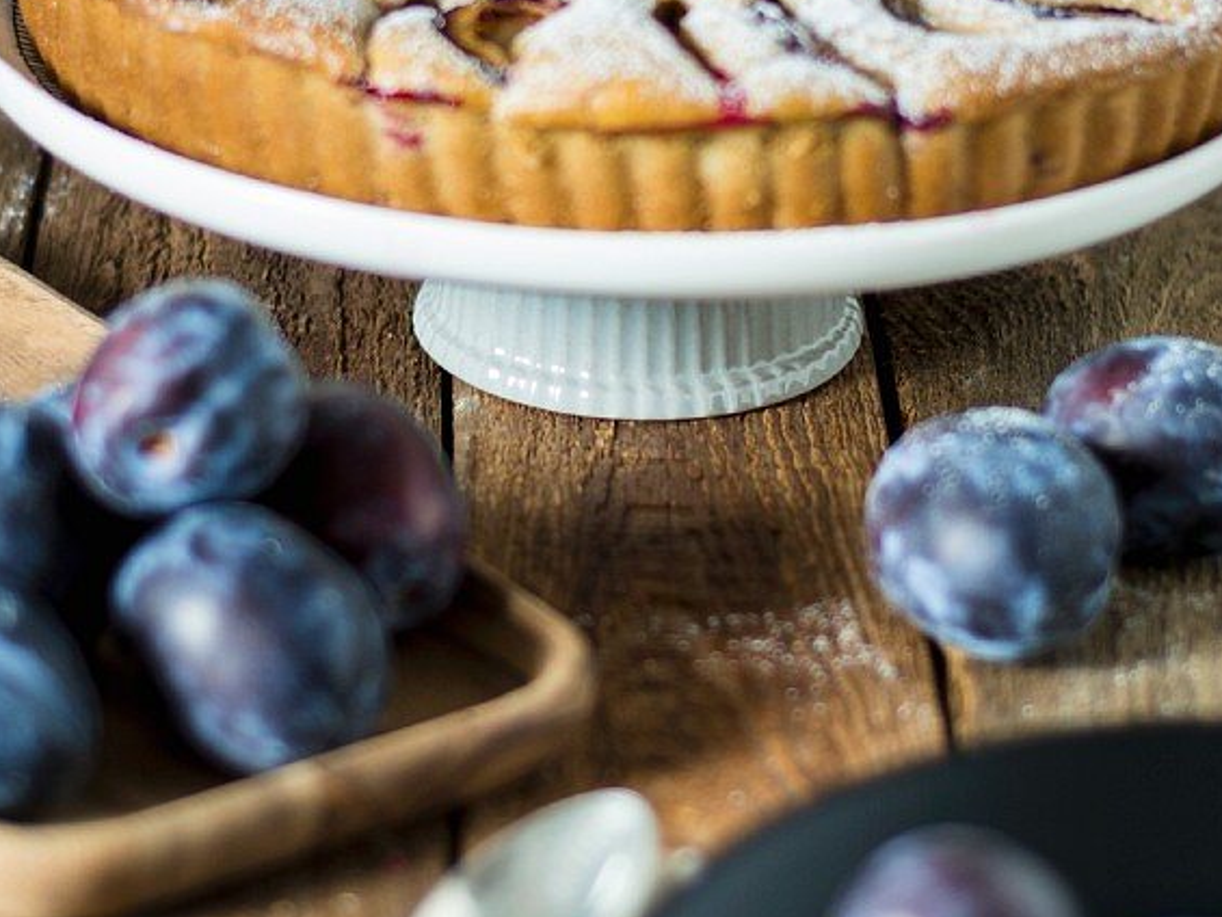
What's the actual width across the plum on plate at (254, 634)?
44 millimetres
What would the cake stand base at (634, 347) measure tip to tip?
82 millimetres
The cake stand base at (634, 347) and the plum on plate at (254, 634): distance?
170 millimetres
